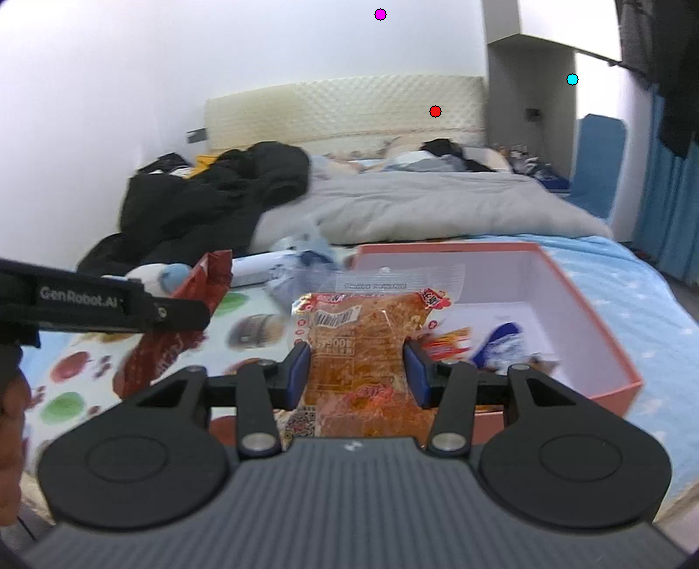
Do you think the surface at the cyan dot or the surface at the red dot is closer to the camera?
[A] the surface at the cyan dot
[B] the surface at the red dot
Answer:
A
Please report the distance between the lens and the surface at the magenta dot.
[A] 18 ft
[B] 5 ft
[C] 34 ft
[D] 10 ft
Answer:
B
